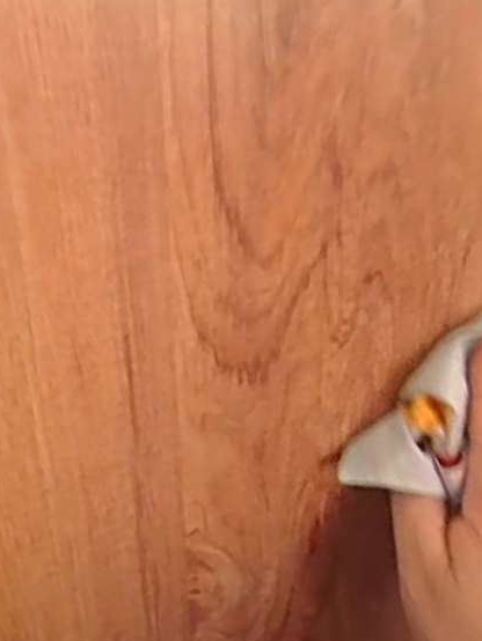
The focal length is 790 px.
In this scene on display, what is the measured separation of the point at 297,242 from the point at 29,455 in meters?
0.113

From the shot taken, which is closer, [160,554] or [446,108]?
[446,108]

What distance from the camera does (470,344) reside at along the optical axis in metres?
0.304

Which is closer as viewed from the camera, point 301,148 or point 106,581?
point 301,148

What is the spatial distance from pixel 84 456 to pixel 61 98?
0.125 meters

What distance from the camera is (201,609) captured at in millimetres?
354

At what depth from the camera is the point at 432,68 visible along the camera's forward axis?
241 millimetres

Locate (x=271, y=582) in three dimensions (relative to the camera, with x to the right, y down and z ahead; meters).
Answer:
(0.014, 0.125, 0.368)

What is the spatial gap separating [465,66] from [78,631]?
25.9 centimetres

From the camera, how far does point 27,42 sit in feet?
0.612

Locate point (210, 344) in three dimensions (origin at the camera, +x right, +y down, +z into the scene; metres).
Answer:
(-0.011, 0.008, 0.264)

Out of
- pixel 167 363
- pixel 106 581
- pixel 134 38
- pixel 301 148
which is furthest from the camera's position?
pixel 106 581

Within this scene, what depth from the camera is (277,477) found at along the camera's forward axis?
12.67 inches

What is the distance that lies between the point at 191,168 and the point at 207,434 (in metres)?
0.107

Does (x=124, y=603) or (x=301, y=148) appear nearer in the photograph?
(x=301, y=148)

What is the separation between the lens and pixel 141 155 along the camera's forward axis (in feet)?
0.706

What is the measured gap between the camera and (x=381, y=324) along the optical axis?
295 mm

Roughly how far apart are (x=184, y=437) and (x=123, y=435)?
0.025 m

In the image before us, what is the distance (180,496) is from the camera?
0.995 ft

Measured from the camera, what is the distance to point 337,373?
30.0 cm

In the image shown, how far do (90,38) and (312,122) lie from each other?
0.230 feet

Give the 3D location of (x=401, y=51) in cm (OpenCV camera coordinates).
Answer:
(4.4, -7.4, 23.3)

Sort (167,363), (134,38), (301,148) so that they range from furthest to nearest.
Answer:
1. (167,363)
2. (301,148)
3. (134,38)
